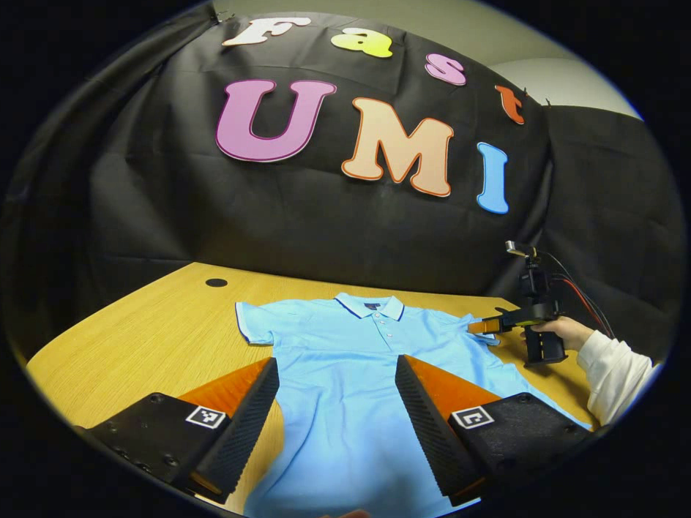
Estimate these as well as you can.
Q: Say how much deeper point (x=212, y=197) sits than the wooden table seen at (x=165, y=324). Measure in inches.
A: 10.5 inches
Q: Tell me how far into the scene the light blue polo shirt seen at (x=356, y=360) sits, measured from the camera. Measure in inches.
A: 11.6 inches
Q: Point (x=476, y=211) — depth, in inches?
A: 25.1 inches
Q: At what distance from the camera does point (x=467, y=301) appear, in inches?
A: 23.9 inches
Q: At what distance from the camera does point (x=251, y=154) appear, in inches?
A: 20.4 inches
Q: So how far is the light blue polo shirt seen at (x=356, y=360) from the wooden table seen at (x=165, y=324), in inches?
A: 11.8 inches
